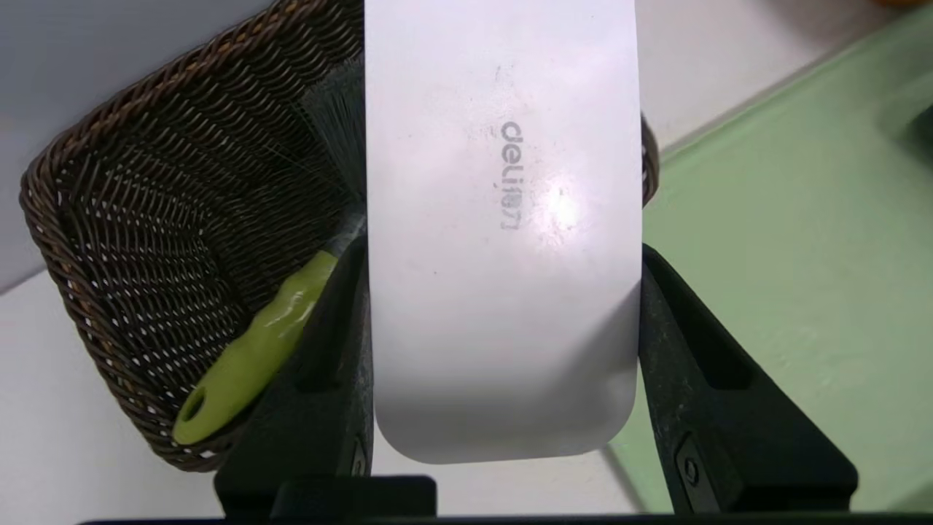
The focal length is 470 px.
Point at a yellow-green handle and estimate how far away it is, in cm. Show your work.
Pixel: (251, 359)
Endpoints: (181, 444), (336, 258)
Size in the image = sqrt((336 - 181)**2 + (444 - 258)**2) = 242 px
Actual size ~ 11.7 cm
Distance from the camera = focal length * actual size / size in the image = 470 * 11.7 / 242 = 22.7 cm
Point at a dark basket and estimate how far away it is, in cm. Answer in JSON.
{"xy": [179, 216], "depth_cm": 32.0}
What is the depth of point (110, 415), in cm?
34.4
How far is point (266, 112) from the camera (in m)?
0.289
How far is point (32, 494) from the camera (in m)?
0.340
